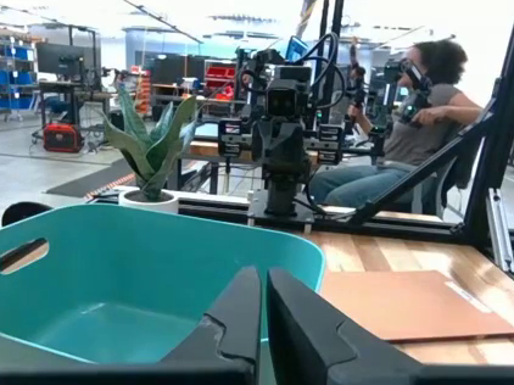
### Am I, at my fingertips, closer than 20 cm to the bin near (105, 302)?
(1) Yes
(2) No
(2) No

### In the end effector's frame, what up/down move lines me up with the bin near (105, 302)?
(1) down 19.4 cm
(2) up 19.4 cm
(1) down 19.4 cm

